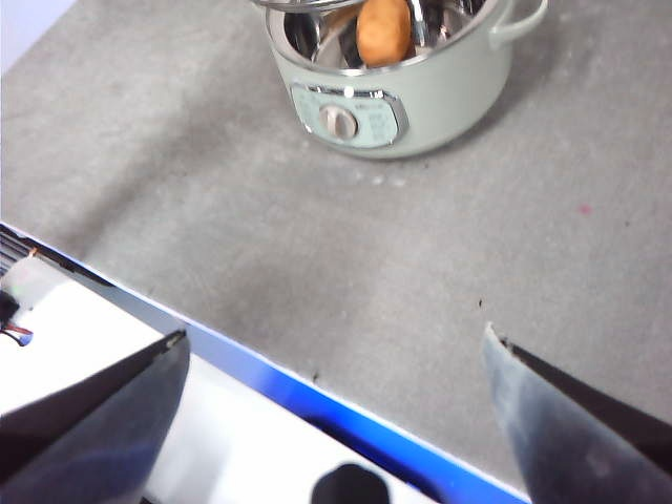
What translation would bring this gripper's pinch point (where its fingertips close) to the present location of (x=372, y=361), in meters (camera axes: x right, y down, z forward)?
(0.025, 0.073, 0.285)

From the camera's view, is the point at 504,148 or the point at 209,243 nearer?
the point at 504,148

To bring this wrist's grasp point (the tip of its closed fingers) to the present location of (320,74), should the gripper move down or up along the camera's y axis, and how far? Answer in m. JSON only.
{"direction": "up", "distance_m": 0.182}

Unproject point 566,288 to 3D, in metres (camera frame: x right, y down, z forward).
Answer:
(0.190, 0.032, 0.407)

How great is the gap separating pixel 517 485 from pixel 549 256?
0.191 meters

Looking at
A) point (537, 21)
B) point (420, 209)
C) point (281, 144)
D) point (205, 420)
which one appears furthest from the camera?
point (281, 144)

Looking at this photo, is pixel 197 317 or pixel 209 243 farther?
pixel 209 243

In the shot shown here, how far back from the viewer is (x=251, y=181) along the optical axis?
55.4cm

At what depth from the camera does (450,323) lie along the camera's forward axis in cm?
41.8

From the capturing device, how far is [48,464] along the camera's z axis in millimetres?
74

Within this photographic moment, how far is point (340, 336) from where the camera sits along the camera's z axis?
1.436 ft

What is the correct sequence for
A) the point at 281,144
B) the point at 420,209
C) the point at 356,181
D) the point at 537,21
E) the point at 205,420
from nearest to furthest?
the point at 537,21
the point at 205,420
the point at 420,209
the point at 356,181
the point at 281,144

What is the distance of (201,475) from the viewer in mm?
409

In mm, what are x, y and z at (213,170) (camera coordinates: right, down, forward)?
(-159, -97, 576)

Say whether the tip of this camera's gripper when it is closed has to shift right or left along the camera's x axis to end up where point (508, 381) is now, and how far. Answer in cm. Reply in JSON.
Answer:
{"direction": "right", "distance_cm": 4.1}

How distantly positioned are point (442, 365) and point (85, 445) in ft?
1.148

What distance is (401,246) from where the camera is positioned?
1.530 feet

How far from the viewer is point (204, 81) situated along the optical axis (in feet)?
2.161

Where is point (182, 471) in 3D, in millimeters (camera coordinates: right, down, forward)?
(-141, 193, 415)

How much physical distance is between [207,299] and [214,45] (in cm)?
40.5

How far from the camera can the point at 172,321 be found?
0.492m

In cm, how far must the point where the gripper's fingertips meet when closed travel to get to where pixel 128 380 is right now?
5.7

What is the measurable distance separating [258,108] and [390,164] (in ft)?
0.668

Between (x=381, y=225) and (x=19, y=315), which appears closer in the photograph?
(x=381, y=225)

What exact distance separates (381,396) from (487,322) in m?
0.111

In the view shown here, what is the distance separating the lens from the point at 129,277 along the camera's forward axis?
1.735 feet
